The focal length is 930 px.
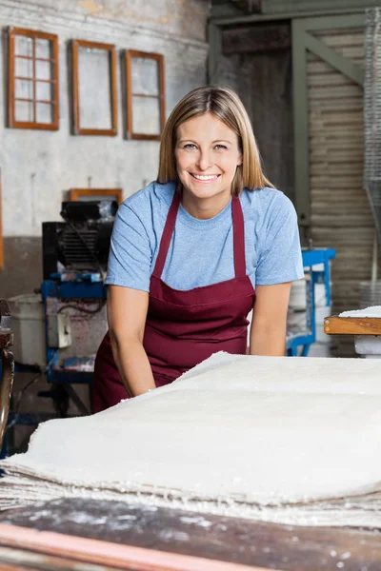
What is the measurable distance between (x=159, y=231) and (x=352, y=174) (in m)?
6.88

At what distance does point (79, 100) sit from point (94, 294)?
12.3ft

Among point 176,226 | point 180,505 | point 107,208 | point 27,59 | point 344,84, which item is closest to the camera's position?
point 180,505

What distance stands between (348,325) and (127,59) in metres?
6.22

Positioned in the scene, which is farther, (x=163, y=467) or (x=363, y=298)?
(x=363, y=298)

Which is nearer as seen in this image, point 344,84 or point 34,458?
point 34,458

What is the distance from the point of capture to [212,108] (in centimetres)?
221

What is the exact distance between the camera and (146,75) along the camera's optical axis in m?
8.66

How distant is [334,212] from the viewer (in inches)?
356

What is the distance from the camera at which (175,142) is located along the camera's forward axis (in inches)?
91.0

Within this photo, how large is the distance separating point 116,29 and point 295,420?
7.76m

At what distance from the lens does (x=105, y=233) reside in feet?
16.0

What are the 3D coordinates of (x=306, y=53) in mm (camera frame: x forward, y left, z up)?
(9008, -1122, 2248)

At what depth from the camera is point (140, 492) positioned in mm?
1059

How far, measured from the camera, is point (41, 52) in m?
7.73

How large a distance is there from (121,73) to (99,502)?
306 inches

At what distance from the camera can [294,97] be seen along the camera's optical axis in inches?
357

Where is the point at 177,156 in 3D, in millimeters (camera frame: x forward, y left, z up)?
(2242, 31, 311)

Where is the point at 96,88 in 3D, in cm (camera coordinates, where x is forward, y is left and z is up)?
(823, 83, 175)

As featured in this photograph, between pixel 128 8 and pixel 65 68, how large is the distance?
1.10 m

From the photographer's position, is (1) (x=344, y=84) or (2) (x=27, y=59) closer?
(2) (x=27, y=59)

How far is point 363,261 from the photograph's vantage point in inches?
355

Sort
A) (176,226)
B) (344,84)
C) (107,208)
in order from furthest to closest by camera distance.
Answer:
(344,84) > (107,208) > (176,226)
